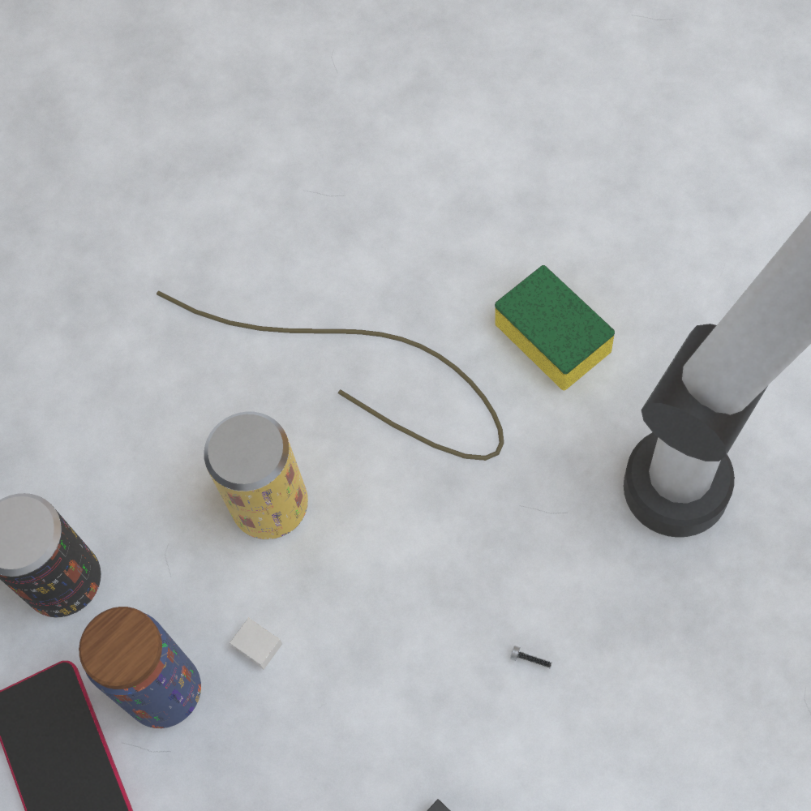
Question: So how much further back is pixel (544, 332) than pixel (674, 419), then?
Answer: About 21.8 centimeters further away.

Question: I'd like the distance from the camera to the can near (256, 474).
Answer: Its depth is about 102.6 centimeters.

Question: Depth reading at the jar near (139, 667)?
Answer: 94.5 centimeters or so.

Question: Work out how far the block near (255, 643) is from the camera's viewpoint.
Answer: Depth: 108.1 centimeters.

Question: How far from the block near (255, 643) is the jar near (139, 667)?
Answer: About 15.1 centimeters apart.

